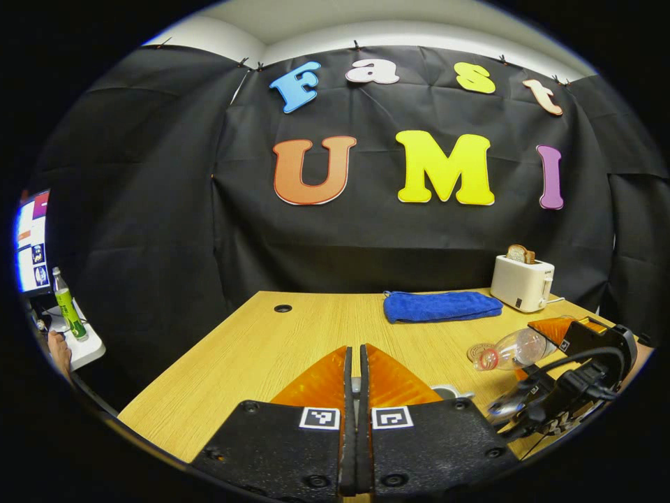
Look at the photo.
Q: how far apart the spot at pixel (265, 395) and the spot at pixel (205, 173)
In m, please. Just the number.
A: 0.833
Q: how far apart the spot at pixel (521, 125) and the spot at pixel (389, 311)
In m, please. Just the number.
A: 0.957
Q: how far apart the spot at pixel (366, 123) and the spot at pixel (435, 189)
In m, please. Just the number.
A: 0.369
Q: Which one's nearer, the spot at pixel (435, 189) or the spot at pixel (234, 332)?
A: spot at pixel (234, 332)
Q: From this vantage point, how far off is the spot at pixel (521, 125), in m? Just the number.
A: 0.506
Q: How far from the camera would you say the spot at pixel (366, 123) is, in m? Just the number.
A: 0.675
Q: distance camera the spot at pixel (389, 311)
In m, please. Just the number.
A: 0.538
